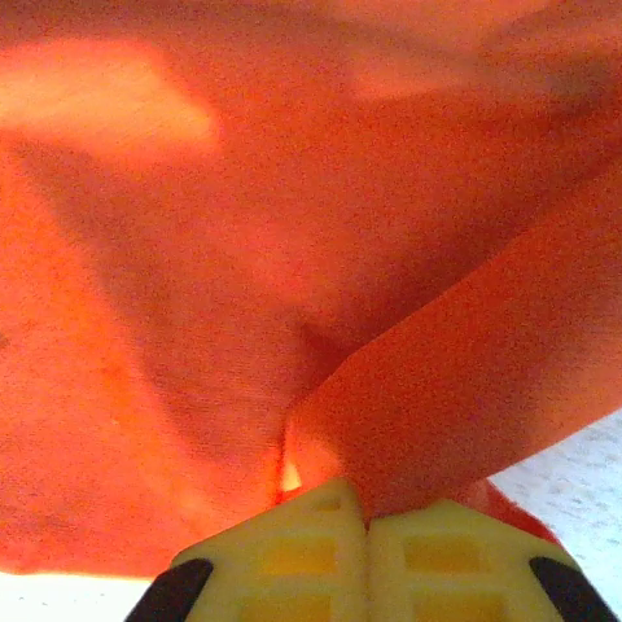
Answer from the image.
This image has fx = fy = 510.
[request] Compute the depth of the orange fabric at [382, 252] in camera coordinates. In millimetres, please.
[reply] 177
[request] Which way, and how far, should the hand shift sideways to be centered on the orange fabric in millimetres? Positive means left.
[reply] -6
